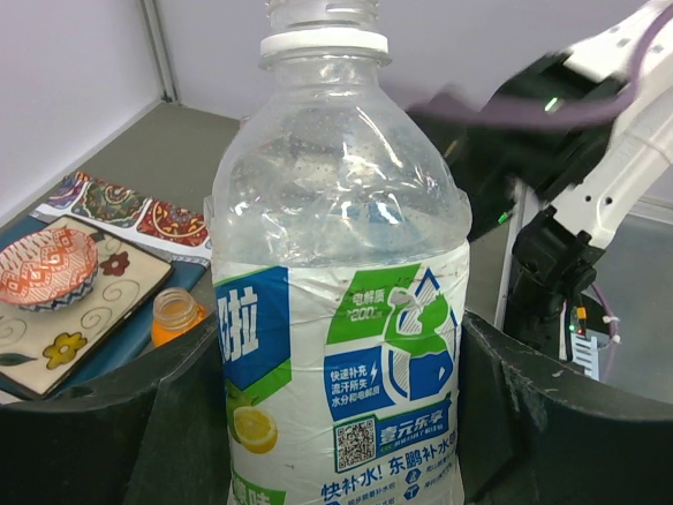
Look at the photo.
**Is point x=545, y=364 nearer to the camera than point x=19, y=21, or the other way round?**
point x=545, y=364

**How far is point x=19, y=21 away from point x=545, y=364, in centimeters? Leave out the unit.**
81.8

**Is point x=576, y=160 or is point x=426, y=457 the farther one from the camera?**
point x=576, y=160

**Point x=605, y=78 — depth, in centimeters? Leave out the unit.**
29.9

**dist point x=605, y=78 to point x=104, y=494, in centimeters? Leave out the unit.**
35.3

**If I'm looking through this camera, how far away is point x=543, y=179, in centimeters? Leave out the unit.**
29.9

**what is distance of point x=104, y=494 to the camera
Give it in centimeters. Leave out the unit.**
6.5

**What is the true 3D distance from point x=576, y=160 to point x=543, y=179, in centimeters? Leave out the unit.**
2.4

